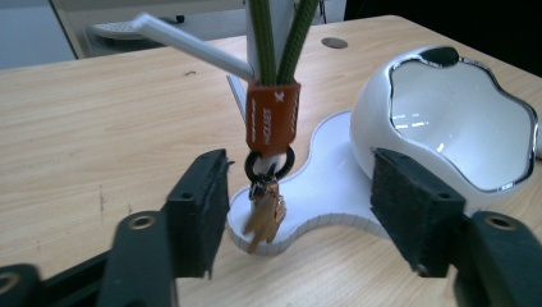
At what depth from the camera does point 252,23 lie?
0.112 metres

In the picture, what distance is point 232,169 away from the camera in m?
0.268

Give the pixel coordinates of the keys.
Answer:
[266,214]

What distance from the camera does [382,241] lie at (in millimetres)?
224

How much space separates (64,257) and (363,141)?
0.235 m

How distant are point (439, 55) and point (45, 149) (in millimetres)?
360

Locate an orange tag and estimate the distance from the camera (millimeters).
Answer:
[272, 118], 127 millimeters

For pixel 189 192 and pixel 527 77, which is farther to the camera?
pixel 527 77

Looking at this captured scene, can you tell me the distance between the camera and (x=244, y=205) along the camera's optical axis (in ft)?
0.737

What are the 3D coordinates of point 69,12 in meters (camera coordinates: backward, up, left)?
(-1.083, 0.557, 0.793)

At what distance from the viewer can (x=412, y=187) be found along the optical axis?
0.260 feet

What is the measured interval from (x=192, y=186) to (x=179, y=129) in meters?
0.243

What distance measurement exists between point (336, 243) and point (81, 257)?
190mm

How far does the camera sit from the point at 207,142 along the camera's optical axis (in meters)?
0.293

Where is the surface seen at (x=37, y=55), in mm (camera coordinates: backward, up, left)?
(-1098, 391, 931)

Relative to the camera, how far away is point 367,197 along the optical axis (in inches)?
9.44

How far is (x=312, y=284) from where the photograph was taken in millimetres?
196

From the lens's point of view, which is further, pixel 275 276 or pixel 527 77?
pixel 527 77
